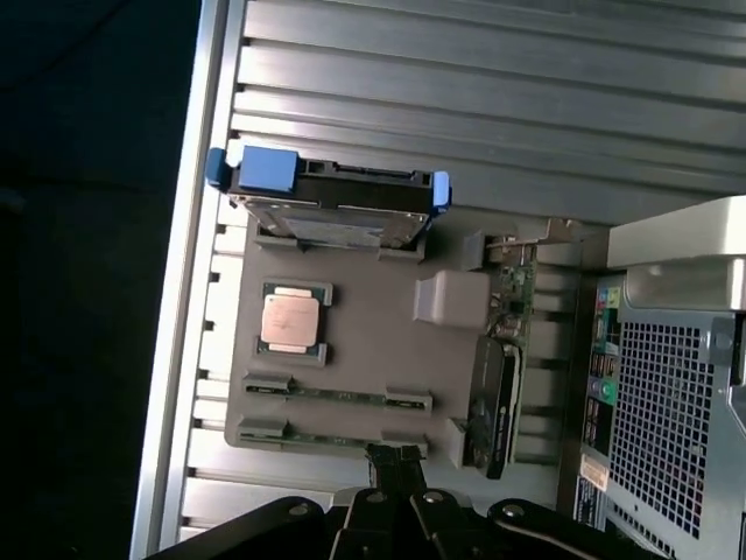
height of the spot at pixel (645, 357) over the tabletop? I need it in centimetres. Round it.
8 centimetres

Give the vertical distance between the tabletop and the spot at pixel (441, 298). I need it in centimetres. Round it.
15 centimetres

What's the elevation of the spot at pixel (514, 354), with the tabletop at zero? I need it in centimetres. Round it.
8 centimetres

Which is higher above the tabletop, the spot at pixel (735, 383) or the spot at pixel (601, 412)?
the spot at pixel (735, 383)

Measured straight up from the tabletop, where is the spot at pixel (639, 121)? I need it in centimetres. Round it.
0 centimetres

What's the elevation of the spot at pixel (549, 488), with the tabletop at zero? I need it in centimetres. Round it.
0 centimetres

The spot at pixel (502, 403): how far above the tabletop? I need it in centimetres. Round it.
8 centimetres

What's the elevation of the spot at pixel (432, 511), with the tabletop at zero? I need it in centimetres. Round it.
28 centimetres

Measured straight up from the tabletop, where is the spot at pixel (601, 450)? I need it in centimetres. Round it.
5 centimetres

